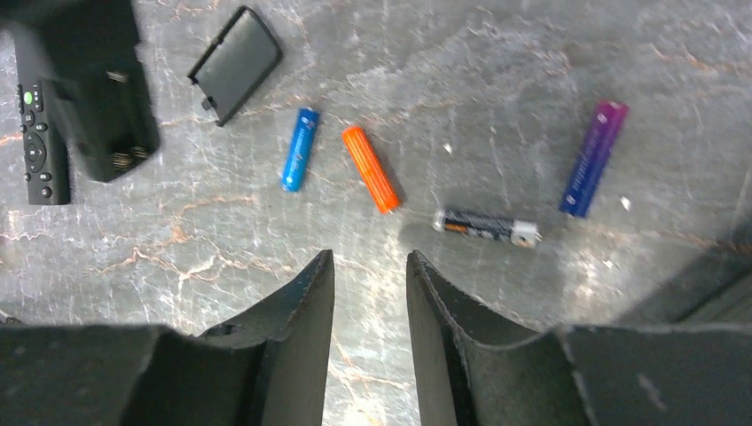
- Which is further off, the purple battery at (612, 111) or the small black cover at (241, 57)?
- The small black cover.
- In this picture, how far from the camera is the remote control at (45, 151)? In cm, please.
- 27.9cm.
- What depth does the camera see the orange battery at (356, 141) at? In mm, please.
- 179mm.
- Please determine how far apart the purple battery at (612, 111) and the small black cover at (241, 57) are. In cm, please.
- 18.3cm.
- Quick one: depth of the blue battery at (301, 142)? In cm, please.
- 19.3cm.
